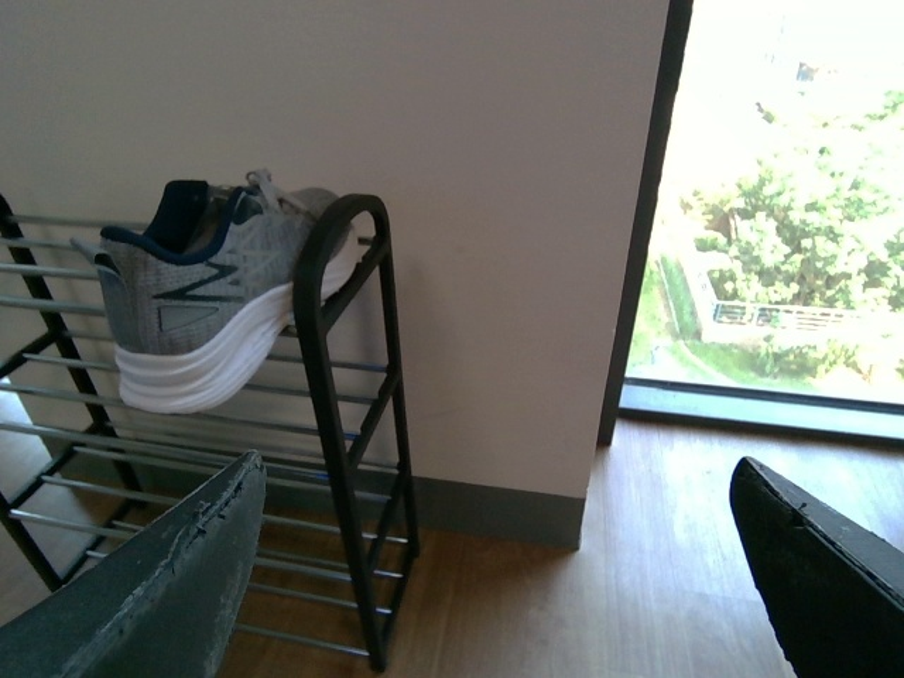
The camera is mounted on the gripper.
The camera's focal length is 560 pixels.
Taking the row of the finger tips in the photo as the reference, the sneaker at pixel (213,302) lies above it.
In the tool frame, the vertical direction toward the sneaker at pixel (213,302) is down.
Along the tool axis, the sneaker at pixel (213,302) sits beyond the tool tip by 25.9 cm.
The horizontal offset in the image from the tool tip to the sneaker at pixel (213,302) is 16.7 cm left.
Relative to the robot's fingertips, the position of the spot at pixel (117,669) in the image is lower.
